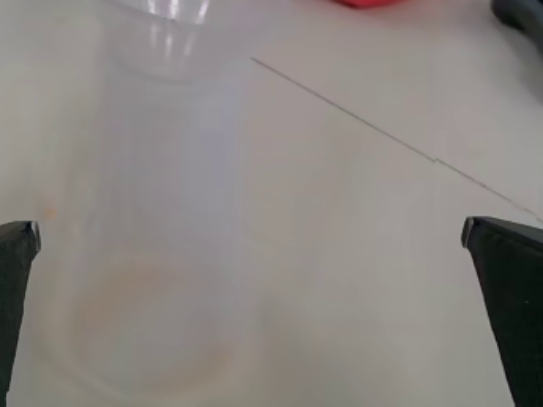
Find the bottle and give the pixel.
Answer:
(152,273)

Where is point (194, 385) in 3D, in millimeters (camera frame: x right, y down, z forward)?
(-30, 71, 240)

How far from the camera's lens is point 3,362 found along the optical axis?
0.081m

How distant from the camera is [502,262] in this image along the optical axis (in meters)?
0.093

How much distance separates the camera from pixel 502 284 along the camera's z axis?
9.3cm

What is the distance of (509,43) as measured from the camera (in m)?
0.587

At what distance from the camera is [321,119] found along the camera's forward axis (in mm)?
418

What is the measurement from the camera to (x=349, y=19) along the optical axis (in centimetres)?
56.4

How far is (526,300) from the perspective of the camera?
0.280 feet

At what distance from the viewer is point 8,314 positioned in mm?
84
